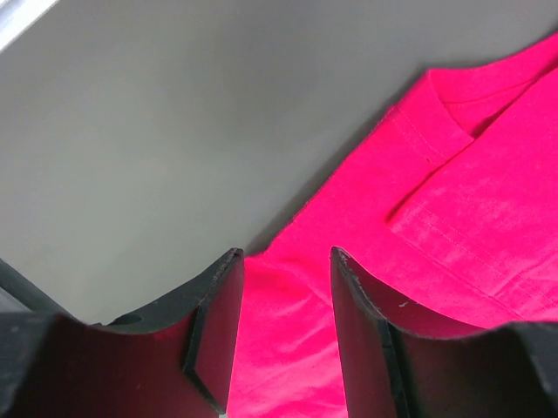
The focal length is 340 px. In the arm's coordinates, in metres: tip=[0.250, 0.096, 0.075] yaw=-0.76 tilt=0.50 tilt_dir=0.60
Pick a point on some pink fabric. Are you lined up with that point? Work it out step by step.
Pink fabric: pixel (442, 205)
Going straight down, the gripper lands at: (274, 201)
Offset right in the image ≈ 0.102 m
Offset up in the image ≈ -0.003 m
Image right, in the arm's axes = (cos(yaw), sin(yaw)) = (cos(-0.76), sin(-0.76)) = (0.725, -0.689)
Image up, in the arm's axes = (-sin(yaw), cos(yaw)) = (0.689, 0.725)
Move = offset right * image right + offset up * image up = 0.102 * (0.725, -0.689) + (-0.003) * (0.689, 0.725) = (0.072, -0.072) m
Goal = tip + move = (0.250, 0.096) + (0.072, -0.072) = (0.322, 0.024) m
Length of the move = sqrt(0.072^2 + (-0.072)^2) = 0.102 m
Lined up (within 0.02 m)? 0.102 >= 0.02, so no
